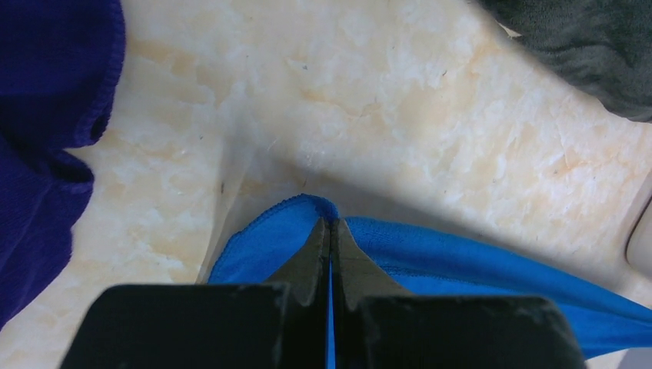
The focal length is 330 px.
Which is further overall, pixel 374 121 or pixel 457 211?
pixel 457 211

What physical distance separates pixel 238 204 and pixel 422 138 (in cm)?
15.2

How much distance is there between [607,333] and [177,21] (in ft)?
1.996

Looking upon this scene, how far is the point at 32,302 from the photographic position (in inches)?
7.18

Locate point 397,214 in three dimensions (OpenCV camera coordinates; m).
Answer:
(0.056, 0.026, 0.282)

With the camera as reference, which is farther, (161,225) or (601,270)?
(601,270)

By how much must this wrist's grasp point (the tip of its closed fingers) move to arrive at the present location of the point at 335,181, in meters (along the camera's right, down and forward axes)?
(0.003, -0.021, 0.096)

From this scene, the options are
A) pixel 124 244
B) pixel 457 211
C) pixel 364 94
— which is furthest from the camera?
pixel 457 211

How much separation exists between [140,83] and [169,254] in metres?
0.103

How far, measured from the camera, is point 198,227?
0.691 feet

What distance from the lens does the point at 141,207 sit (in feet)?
0.631

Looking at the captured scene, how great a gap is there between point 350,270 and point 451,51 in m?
0.227

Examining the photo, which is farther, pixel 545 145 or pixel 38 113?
pixel 545 145

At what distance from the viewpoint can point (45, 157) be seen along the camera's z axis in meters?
0.154

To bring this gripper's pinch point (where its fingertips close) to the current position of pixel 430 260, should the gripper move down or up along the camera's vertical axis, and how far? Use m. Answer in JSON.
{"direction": "down", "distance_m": 0.048}

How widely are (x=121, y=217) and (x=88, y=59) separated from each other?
0.283 feet

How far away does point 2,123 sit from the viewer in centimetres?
14.1

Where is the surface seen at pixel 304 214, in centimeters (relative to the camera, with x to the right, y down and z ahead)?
(-2.0, 2.2, 24.2)

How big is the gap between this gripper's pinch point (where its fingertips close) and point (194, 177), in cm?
10.0

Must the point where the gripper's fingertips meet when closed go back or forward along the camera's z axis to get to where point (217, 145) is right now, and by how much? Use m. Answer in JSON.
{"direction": "forward", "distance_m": 0.051}

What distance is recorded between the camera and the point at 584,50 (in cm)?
23.4

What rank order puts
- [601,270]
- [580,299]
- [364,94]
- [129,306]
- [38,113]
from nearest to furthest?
[129,306] < [38,113] < [364,94] < [580,299] < [601,270]

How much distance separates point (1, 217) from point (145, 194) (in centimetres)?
6.4

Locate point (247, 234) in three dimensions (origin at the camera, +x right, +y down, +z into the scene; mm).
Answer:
(-56, 34, 225)

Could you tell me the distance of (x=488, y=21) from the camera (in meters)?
0.262

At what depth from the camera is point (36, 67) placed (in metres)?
0.142

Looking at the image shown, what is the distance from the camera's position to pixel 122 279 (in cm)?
20.0
